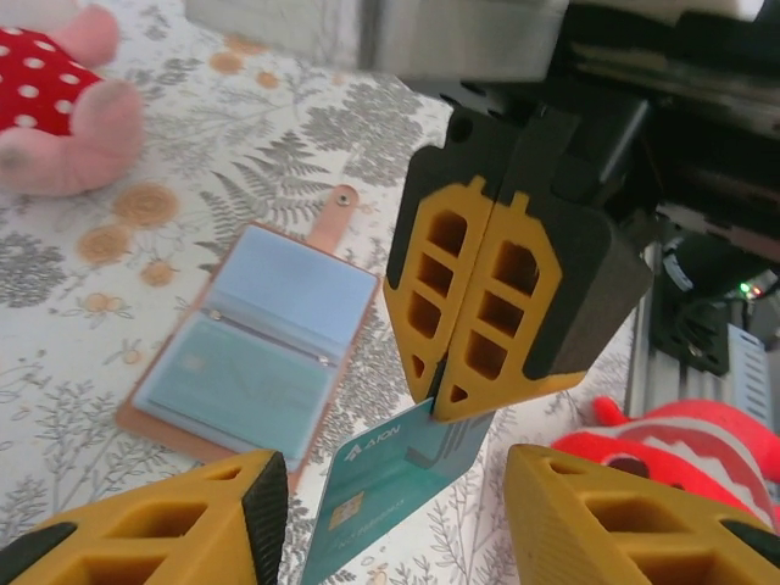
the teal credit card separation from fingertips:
0.04 m.
